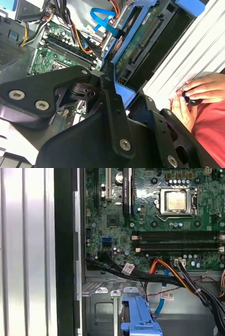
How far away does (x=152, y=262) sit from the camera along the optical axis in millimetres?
403

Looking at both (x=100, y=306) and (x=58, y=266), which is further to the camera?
(x=100, y=306)

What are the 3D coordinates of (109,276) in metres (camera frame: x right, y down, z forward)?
(-0.005, 0.045, 0.412)

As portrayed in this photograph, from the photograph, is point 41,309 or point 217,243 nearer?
point 217,243

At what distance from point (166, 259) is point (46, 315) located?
9.66 inches

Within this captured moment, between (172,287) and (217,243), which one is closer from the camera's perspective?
(172,287)

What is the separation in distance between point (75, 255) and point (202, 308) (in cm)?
28.1

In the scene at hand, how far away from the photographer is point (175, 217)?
40.6 cm

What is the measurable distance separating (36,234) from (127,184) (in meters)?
0.20

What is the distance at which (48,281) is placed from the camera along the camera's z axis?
1.435ft

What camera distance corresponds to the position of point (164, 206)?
0.41 meters

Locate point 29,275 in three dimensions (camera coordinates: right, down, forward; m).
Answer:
(-0.156, 0.045, 0.441)

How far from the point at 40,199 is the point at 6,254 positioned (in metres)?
0.12

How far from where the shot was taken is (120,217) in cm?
41.5

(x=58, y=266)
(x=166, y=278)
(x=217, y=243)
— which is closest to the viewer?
(x=58, y=266)

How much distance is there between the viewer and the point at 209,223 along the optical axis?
404mm

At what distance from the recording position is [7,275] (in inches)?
17.49

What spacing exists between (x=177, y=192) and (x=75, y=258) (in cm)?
23.9

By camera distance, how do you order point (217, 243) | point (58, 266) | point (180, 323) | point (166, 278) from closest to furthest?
point (58, 266) → point (166, 278) → point (217, 243) → point (180, 323)

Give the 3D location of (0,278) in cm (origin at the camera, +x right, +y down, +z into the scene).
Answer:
(-21.1, 5.0, 44.5)

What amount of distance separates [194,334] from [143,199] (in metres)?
0.27

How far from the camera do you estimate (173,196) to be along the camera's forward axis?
40.7cm

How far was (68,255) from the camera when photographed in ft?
0.84
